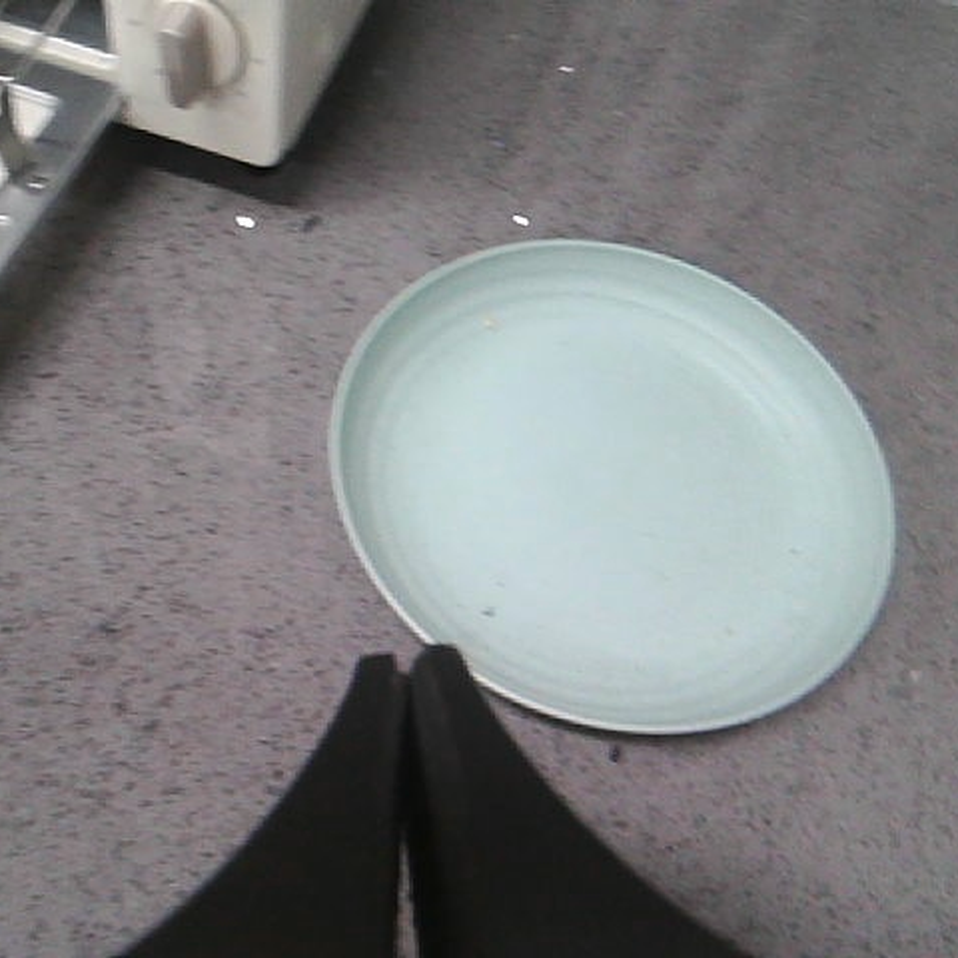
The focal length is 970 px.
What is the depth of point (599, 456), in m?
0.377
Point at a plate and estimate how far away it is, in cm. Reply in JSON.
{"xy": [611, 483], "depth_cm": 37.1}
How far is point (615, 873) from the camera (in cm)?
7.0
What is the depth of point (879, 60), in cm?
55.3
